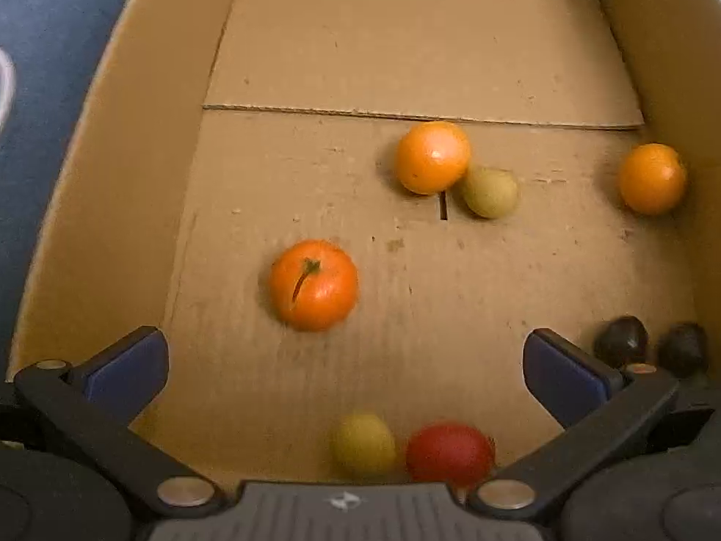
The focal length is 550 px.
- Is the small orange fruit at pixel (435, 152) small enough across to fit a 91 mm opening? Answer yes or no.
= yes
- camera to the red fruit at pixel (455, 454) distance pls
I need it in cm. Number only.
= 19.4
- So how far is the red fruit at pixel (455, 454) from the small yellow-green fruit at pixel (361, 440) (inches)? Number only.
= 1.6
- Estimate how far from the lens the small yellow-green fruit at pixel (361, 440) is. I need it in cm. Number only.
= 21.0
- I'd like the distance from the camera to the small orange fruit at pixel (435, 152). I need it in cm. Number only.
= 26.5
